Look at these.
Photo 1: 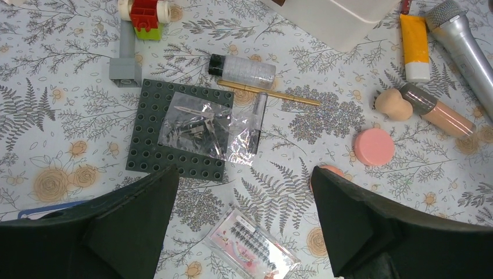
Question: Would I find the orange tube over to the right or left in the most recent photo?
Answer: right

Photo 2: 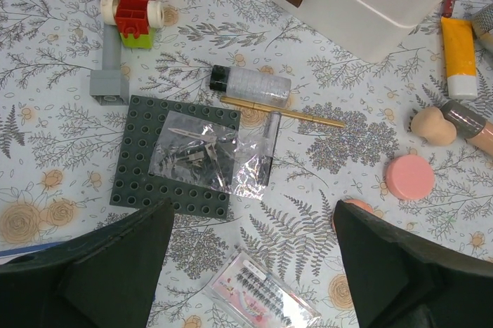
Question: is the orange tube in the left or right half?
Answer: right

